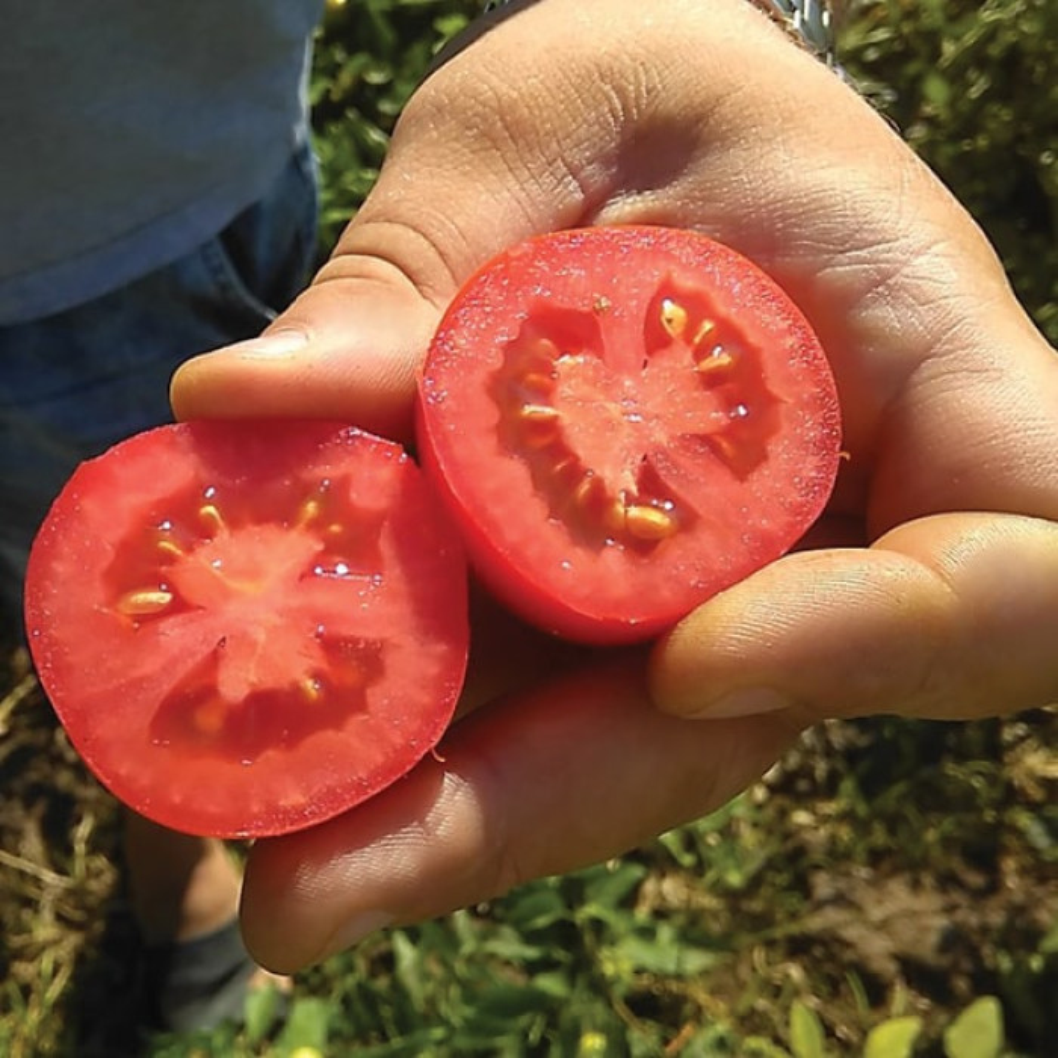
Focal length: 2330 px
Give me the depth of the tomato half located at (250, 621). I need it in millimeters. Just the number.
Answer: 299
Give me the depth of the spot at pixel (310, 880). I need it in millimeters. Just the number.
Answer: 291
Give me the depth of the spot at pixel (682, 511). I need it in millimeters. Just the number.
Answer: 307
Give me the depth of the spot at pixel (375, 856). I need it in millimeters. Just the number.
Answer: 293
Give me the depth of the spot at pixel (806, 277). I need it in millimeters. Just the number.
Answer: 332
